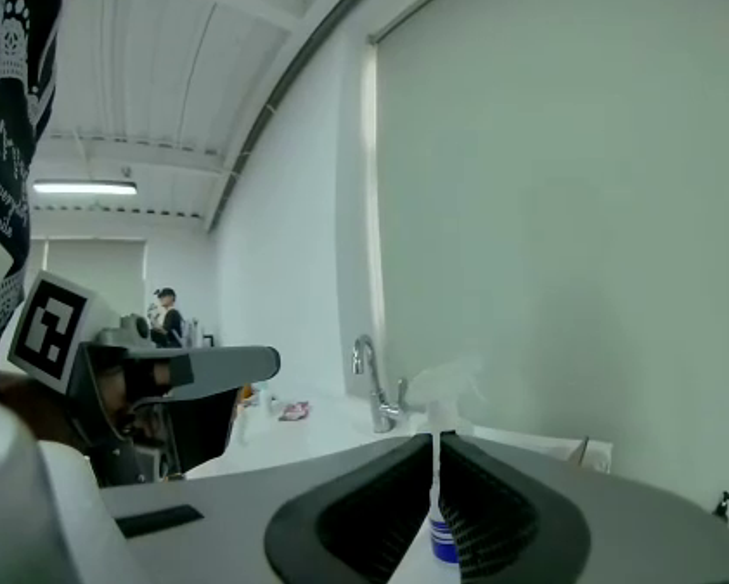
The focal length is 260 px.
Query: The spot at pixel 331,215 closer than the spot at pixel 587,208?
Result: No
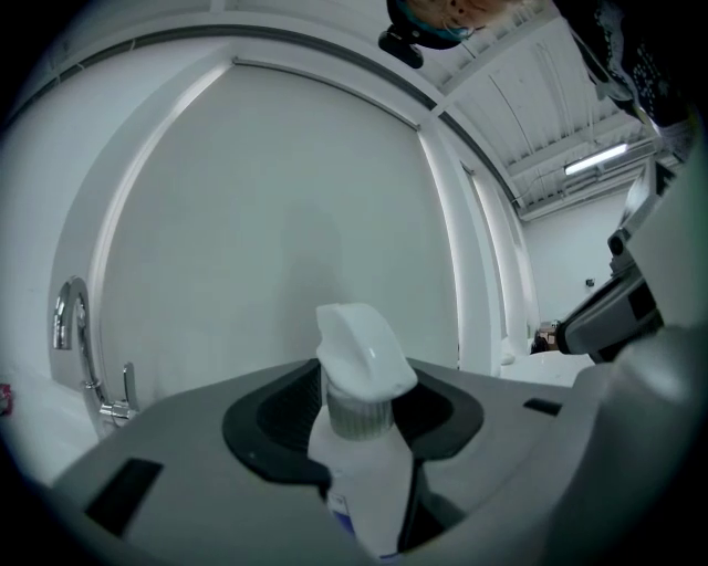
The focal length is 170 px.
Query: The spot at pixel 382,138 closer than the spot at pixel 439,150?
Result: Yes
